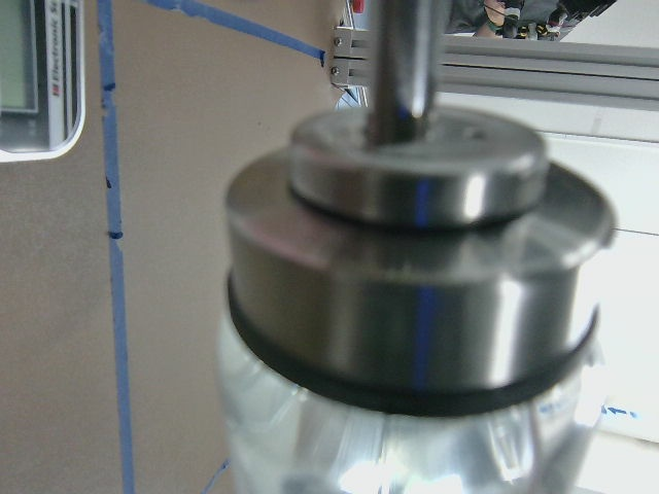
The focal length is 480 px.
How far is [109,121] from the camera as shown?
24.6 cm

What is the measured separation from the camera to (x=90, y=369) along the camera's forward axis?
259 millimetres

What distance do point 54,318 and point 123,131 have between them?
103 mm

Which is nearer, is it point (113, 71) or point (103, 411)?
point (113, 71)

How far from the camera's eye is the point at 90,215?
0.793 ft

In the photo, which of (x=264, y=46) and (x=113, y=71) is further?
(x=264, y=46)

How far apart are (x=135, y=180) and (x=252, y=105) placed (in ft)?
0.522

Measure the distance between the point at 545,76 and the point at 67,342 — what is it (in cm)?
51.3

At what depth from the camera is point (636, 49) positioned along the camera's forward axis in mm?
484

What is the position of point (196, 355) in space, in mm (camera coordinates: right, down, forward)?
(-105, 86, 372)

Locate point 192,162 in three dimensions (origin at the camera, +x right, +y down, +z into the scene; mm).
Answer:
(-94, -57, 324)

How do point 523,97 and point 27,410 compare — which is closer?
point 27,410

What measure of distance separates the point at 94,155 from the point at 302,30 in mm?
308

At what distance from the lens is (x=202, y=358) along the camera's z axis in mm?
382

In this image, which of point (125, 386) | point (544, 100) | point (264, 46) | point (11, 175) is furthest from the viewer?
point (544, 100)

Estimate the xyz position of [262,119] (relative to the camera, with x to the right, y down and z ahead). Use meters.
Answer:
(-0.061, -0.111, 0.420)

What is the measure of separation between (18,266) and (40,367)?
0.053 metres

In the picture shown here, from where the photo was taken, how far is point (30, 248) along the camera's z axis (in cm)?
21.0

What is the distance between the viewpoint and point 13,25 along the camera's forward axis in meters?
0.166

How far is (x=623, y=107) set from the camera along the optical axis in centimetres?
50.1

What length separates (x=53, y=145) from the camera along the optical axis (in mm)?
188

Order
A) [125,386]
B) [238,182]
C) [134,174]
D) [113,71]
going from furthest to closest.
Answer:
1. [238,182]
2. [125,386]
3. [134,174]
4. [113,71]

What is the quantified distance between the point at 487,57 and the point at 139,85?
1.299ft
